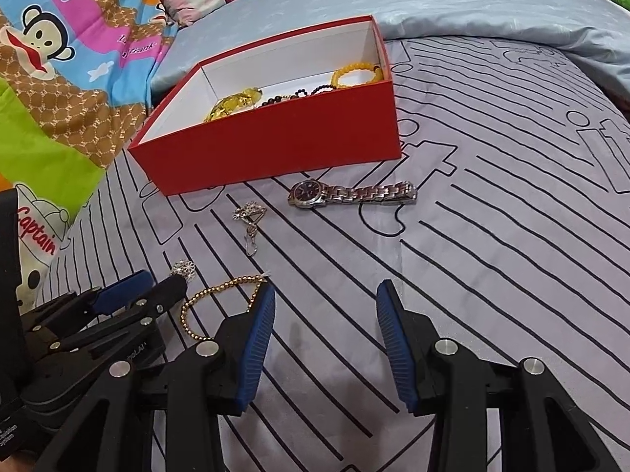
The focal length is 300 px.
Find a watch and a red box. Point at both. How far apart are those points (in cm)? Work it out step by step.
Watch: pixel (311, 193), depth ≈ 21.6 cm
Red box: pixel (341, 127), depth ≈ 20.2 cm
Gap across the image ≈ 5.0 cm
Depth gap = 21.6 - 20.2 = 1.4 cm
Distance = sqrt(gap across the image^2 + depth gap^2) = sqrt(5.0^2 + 1.4^2) = 5.2 cm
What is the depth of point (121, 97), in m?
0.457
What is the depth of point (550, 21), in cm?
28.8
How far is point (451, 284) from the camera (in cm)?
15.6
